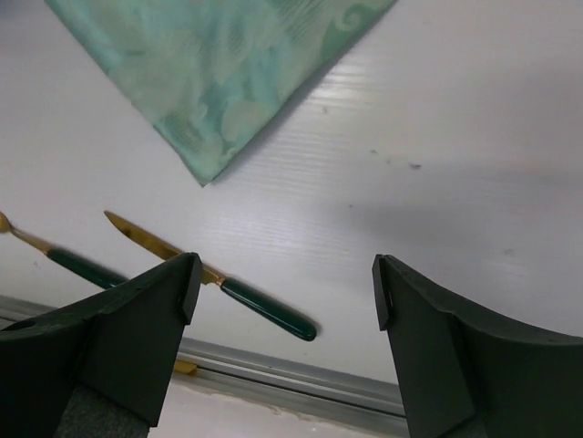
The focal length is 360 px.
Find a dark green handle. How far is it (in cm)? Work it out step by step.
Location: (290, 319)
Endpoints: (224, 280), (315, 335)
Apparent size = sqrt((315 - 224)^2 + (335 - 280)^2) = 106 px
Actual size: about 8.0 cm
Distance = focal length * actual size / apparent size = 360 * 8.0 / 106 = 27.2 cm
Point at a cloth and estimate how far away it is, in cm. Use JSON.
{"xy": [207, 68], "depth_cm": 22.6}
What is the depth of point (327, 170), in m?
0.23
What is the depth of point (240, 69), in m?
0.22
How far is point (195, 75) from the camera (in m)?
0.23
